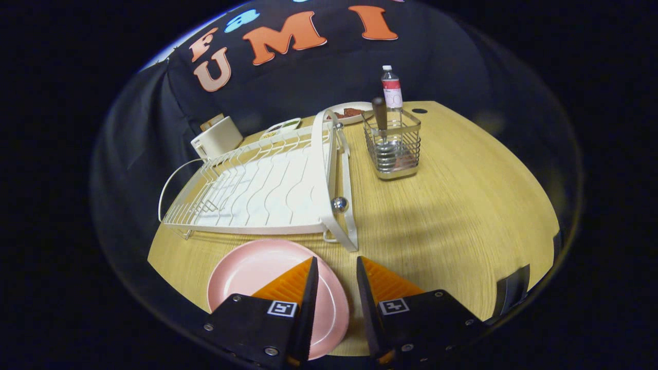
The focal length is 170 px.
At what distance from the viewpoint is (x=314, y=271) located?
11.9cm

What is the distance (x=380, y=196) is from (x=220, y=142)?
588 mm

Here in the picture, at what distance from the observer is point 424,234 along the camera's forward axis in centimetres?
17.1

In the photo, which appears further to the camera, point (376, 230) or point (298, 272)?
point (376, 230)

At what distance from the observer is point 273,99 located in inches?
23.75

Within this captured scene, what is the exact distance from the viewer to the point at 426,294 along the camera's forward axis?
0.064 metres

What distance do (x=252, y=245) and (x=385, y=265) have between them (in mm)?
172

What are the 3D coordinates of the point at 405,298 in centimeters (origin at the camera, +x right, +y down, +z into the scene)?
(3.7, 6.4, 6.6)

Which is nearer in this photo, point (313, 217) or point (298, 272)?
point (298, 272)

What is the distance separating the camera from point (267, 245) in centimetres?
20.0

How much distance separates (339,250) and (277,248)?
0.259ft

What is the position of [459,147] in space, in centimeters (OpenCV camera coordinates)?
(24.8, -10.0, 25.6)

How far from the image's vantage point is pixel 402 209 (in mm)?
203

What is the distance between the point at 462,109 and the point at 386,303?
34.31 inches

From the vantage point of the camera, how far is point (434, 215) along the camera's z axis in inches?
7.18

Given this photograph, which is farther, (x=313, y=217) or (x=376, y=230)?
(x=313, y=217)

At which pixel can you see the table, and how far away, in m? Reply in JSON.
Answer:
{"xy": [463, 206], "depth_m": 0.175}

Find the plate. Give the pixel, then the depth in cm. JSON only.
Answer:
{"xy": [257, 272], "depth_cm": 18.2}

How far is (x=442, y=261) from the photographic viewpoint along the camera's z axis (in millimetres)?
140
